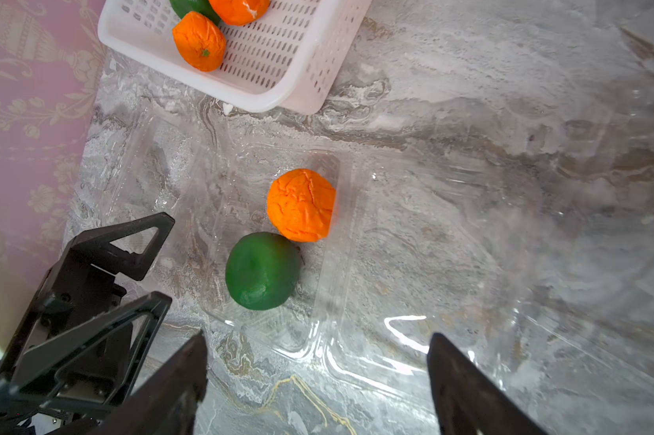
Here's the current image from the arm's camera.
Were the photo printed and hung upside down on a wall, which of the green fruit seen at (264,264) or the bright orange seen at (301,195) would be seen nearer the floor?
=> the bright orange
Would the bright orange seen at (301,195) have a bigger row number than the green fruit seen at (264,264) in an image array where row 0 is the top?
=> no
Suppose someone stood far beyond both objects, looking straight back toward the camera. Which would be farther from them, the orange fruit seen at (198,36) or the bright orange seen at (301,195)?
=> the bright orange
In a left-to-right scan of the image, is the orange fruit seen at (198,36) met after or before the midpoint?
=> before
